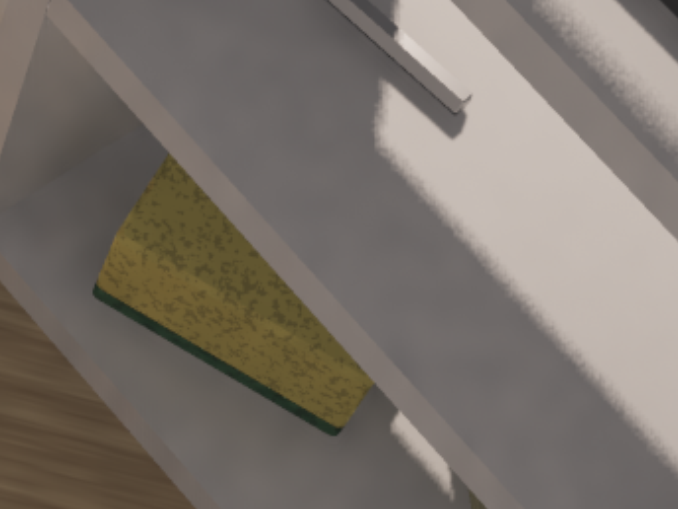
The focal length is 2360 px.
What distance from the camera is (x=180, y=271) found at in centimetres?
74.1

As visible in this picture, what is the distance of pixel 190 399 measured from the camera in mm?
766

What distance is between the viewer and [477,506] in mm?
769

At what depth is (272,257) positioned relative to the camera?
25.55 inches

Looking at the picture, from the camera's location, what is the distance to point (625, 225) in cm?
67.7

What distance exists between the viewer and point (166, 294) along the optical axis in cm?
75.2

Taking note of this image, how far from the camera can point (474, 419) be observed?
63.1cm

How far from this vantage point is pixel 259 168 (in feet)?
2.132

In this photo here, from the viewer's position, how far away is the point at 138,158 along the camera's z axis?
0.805 m
